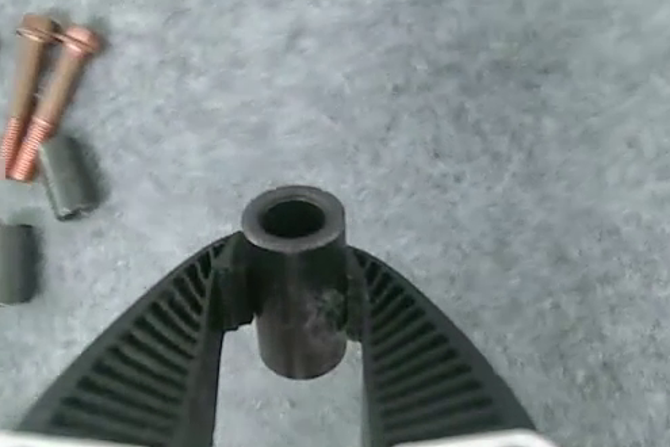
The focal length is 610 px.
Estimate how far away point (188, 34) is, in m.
0.279
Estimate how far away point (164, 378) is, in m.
0.090
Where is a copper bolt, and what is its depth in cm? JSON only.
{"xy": [80, 42], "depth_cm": 27.0}
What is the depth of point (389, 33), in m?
0.266
